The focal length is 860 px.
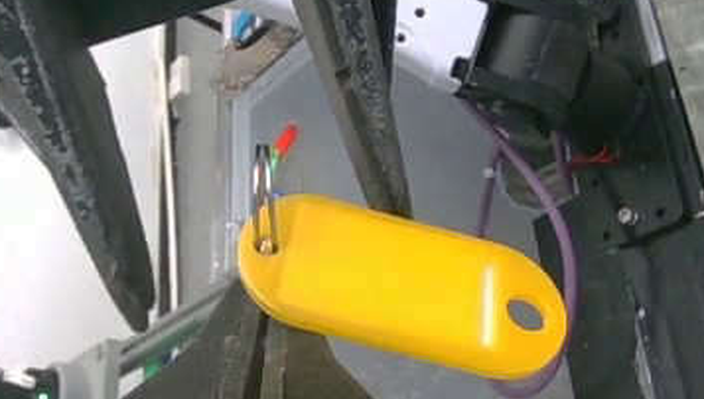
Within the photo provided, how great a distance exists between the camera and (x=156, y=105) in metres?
2.986

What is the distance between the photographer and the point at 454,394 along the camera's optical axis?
2.142 feet

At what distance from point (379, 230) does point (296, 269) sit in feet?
0.046

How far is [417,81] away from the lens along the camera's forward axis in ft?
2.588

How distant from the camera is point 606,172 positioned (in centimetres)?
59.7

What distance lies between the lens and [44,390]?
104.0 cm

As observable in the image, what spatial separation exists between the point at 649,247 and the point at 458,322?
47.5 centimetres

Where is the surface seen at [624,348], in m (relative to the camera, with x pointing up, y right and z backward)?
(-0.094, 0.171, -0.553)

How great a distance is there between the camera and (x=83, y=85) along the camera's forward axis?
144mm

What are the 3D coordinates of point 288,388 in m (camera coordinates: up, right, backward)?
(-0.021, -0.007, -0.095)

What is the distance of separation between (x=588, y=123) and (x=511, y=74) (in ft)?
0.287

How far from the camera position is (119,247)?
0.449ft

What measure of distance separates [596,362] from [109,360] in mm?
697

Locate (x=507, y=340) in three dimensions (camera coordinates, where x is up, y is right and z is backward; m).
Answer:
(-0.020, 0.021, -0.121)

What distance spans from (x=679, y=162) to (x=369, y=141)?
18.30 inches

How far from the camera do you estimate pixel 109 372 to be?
3.497ft

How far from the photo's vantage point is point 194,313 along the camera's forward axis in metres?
0.961
